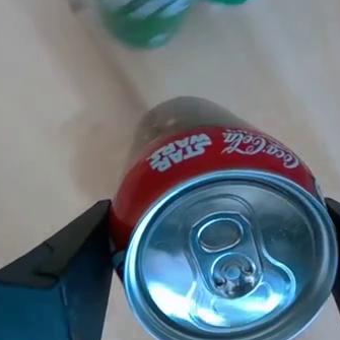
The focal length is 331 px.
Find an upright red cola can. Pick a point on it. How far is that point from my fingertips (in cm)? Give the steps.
Where the fingertips would meet: pixel (213, 218), depth: about 10.9 cm
Upright red cola can: pixel (218, 233), depth: about 8.3 cm
Ahead = object depth - fingertip depth = 8.3 - 10.9 = -2.6 cm
Right of the fingertips: about -0.1 cm
Down from the fingertips: about -0.1 cm
Distance = sqrt(ahead^2 + right^2 + down^2) = sqrt((-2.6)^2 + (-0.1)^2 + (-0.1)^2) = 2.6 cm
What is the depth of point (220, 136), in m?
0.085
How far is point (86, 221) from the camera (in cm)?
8.8
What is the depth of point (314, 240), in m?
0.085
